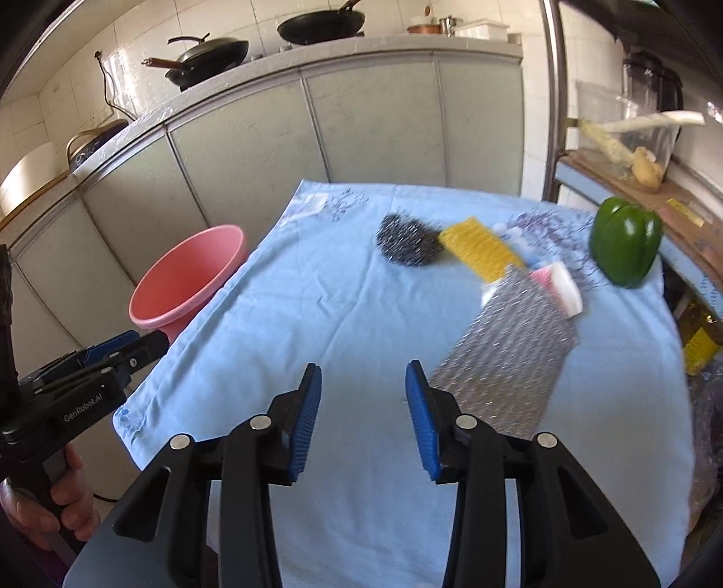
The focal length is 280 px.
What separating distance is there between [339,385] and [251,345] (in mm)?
96

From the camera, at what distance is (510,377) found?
0.158 m

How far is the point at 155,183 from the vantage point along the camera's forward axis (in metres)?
0.589

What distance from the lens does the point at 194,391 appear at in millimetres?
211

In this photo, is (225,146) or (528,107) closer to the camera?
(225,146)

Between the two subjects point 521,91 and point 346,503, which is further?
point 521,91

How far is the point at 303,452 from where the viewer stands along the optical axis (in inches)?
3.04

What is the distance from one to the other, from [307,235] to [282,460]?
31.5 cm

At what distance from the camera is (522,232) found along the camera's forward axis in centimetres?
28.3

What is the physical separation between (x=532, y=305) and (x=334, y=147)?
0.724 meters

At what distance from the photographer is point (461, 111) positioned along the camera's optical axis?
712 mm

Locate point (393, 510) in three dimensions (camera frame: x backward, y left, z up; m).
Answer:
(-0.129, -0.018, -0.125)

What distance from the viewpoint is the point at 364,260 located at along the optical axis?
0.297 metres

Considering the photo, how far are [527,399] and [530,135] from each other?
1070 mm

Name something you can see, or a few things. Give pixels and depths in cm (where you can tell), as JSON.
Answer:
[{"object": "pink bin", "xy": [190, 281], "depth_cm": 45.3}, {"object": "green pepper", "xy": [625, 241]}, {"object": "light blue cloth", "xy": [361, 316], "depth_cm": 24.3}, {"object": "silver glittery cloth", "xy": [505, 357], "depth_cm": 16.2}, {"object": "yellow sponge", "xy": [478, 251], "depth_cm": 24.1}, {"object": "steel-wool scrubber", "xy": [409, 244], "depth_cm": 24.2}]

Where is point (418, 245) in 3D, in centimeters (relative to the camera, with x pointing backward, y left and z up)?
(-24.2, -5.0, 4.7)

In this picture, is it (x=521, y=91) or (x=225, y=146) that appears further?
(x=521, y=91)

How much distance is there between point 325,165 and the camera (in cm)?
74.1
